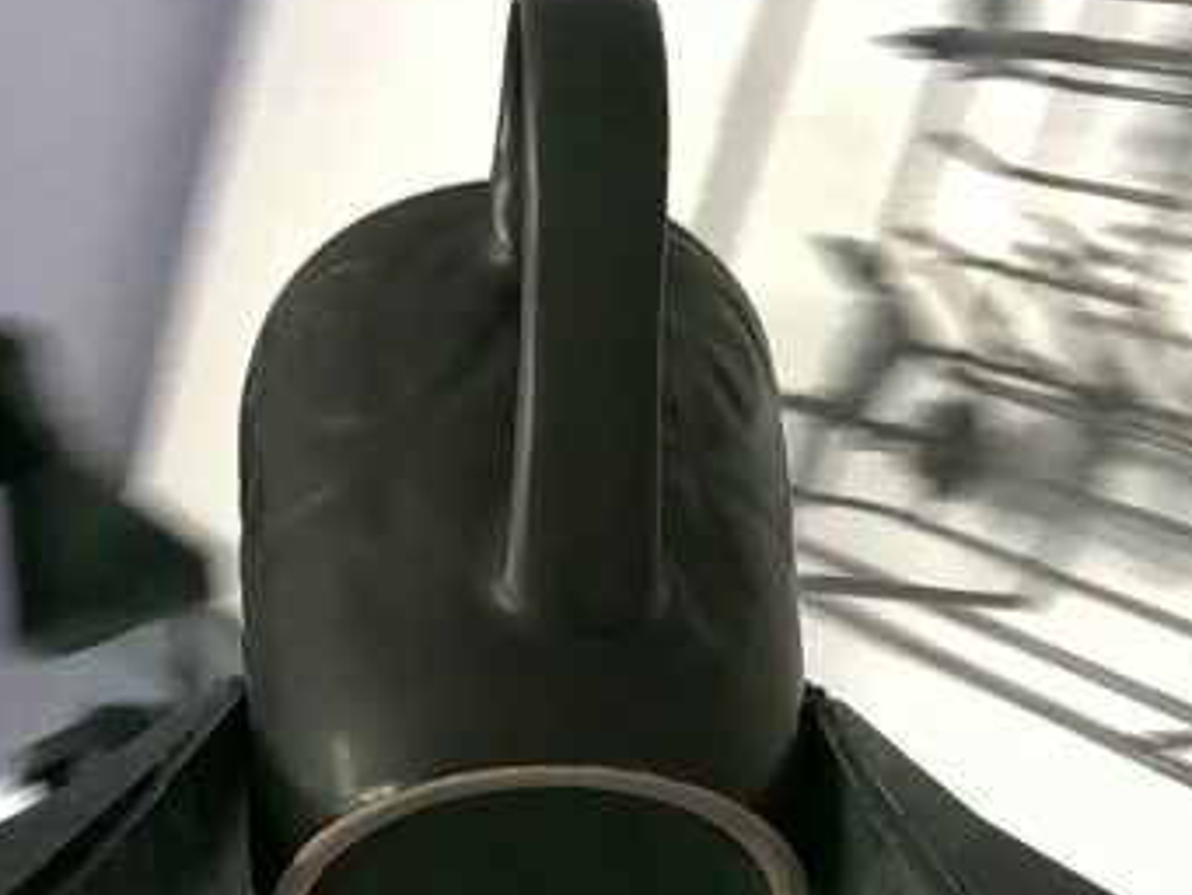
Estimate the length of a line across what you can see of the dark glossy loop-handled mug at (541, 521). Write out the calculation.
Physical size ≈ 5.4 cm
Edges: (244, 533), (789, 511)
Size in pixels = √((789 − 244)² + (533 − 511)²) = 545 px
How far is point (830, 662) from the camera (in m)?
0.512
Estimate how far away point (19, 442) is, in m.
0.381
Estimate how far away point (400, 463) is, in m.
0.126
